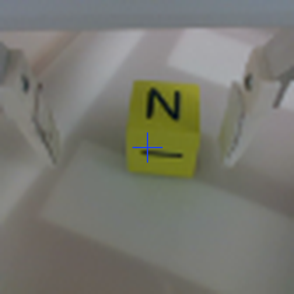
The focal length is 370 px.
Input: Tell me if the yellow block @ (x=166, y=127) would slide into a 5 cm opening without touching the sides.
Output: Yes.
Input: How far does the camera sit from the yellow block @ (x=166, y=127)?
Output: Roughly 16.2 cm.
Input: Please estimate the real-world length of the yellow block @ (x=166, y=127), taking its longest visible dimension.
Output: Roughly 4.4 cm.
